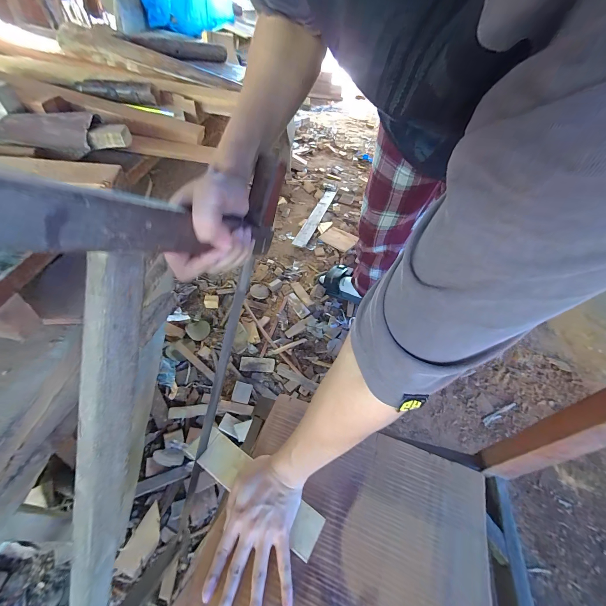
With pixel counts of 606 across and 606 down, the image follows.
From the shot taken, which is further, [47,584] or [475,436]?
[475,436]

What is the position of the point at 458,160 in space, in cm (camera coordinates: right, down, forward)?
(7.1, -6.5, 12.3)

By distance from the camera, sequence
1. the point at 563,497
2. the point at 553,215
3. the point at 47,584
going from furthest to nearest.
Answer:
the point at 563,497 → the point at 47,584 → the point at 553,215

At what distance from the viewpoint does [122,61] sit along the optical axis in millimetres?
523

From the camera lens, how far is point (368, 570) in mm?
332

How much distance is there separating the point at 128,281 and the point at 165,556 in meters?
0.525

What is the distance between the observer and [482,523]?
0.361m

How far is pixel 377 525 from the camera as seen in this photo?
362mm

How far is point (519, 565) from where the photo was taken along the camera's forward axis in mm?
347

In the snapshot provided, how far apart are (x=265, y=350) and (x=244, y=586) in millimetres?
728

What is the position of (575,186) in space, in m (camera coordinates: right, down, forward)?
(0.089, -0.038, 0.088)

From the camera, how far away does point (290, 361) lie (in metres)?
1.011

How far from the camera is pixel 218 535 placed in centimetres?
34.8

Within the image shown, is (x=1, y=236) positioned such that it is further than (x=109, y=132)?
No

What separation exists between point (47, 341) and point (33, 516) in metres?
0.265

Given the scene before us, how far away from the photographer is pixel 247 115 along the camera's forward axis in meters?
0.266

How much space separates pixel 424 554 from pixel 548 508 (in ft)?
2.501

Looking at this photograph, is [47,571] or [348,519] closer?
[348,519]

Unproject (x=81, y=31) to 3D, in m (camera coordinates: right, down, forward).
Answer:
(-0.434, -0.531, 0.524)

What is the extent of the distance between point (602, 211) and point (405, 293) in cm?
8.3

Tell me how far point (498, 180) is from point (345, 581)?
44.2 cm

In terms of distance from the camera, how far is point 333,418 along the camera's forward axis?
24.1cm

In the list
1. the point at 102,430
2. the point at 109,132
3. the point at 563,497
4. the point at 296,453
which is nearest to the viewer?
the point at 102,430
